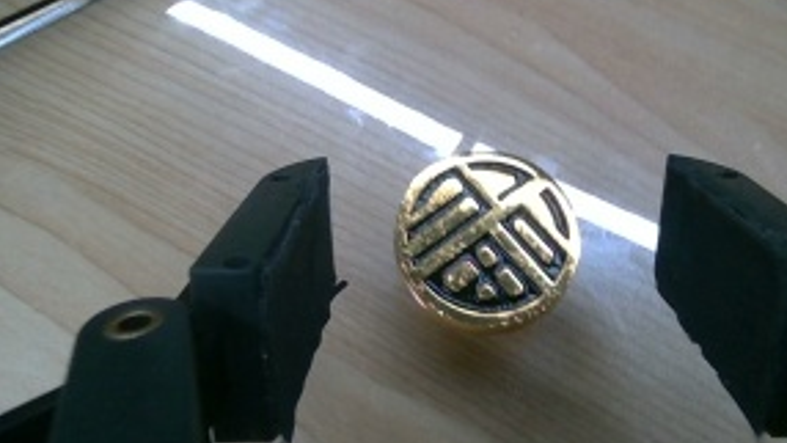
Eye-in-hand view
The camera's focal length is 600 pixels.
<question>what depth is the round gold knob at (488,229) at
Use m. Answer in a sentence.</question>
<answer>The distance from the camera to the round gold knob at (488,229) is 0.110 m.</answer>
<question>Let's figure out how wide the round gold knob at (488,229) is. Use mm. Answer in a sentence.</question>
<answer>To fit around the round gold knob at (488,229), the fingers should spread 33 mm.</answer>
